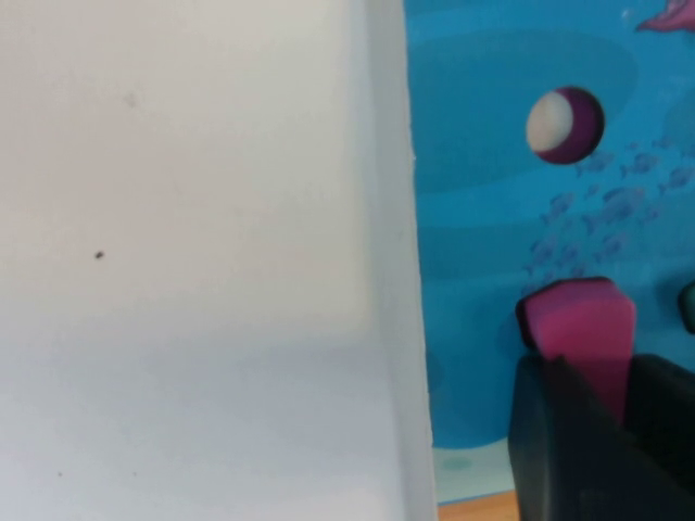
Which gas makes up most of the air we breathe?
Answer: Nitrogen
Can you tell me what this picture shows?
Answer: A dark gripper is at a magenta piece over a blue board printed with an underwater scene, next to a large plain white surface.
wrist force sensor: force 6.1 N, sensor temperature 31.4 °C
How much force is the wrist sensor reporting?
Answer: 6.1 N
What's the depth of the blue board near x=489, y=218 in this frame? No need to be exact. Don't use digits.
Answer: eleven centimetres
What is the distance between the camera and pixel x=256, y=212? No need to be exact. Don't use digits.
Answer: twelve centimetres
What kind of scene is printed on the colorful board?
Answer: An underwater scene with fish
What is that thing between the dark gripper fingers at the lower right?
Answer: A magenta block-like piece
